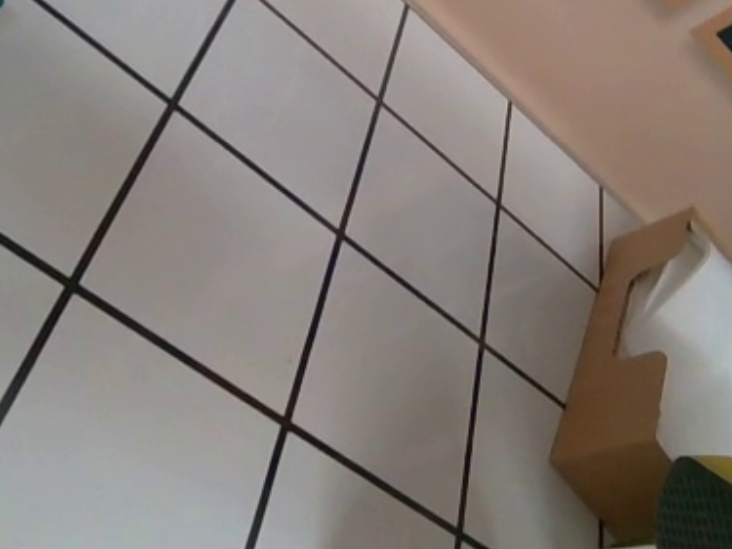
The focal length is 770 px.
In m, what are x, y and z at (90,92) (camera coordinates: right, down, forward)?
(-0.110, -0.072, 0.293)

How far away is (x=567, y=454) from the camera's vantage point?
0.41 meters

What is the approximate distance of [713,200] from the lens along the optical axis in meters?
0.62

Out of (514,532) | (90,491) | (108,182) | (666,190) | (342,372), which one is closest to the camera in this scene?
(90,491)

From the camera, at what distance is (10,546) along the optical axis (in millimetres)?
220

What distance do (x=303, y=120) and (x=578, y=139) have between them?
29.0cm

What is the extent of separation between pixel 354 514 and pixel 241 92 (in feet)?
0.63

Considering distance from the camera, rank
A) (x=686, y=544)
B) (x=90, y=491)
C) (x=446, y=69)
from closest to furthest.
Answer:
(x=686, y=544) < (x=90, y=491) < (x=446, y=69)

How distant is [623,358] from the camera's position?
1.435ft

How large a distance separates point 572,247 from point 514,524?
0.20 metres

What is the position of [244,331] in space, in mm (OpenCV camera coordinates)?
(-49, 22, 307)

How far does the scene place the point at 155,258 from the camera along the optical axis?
0.29 m

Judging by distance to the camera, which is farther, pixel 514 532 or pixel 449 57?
pixel 449 57

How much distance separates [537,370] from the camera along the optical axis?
0.44 meters

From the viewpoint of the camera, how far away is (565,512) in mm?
408

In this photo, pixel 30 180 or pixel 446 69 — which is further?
pixel 446 69

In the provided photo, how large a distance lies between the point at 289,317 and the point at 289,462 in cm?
5.9

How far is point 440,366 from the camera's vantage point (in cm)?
38.2

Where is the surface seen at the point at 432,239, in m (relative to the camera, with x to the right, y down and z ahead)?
(0.034, -0.019, 0.415)

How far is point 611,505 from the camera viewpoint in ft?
1.36

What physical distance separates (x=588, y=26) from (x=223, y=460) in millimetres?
390

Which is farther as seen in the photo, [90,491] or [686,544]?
[90,491]

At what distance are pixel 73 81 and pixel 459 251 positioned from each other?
225 millimetres
